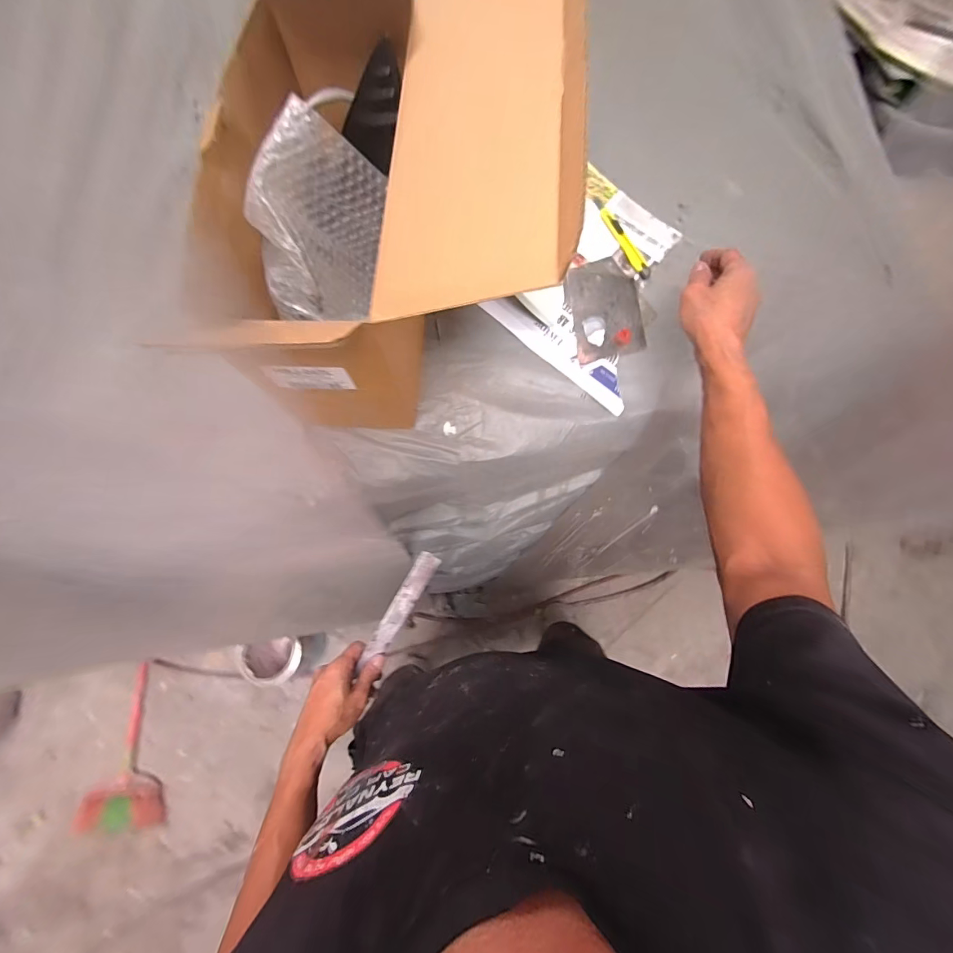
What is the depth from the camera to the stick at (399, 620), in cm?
56.5
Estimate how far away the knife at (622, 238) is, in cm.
60.4
